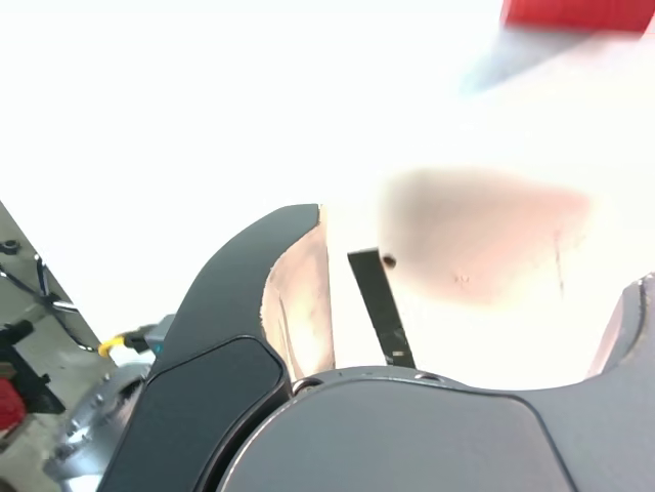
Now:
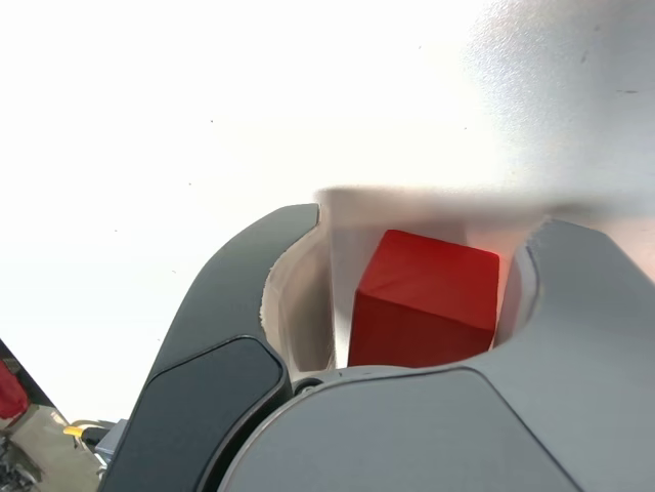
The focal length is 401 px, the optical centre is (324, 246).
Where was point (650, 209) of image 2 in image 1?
out of view
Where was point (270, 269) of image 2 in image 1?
moved
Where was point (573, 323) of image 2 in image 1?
out of view
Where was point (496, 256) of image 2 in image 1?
out of view
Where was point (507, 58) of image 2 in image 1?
out of view
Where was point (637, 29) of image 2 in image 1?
out of view
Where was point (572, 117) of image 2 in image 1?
out of view
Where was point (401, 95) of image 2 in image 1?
out of view
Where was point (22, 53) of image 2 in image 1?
out of view
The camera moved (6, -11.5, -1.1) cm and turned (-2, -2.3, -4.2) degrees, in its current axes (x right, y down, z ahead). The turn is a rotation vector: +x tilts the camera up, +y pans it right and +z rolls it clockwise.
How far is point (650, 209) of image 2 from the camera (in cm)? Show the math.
Same point in image 1: out of view, so can't triangulate
Depth ≈ 11.3 cm
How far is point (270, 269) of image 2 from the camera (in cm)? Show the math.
Same point in image 1: it moved, so can't triangulate
Depth ≈ 8.9 cm
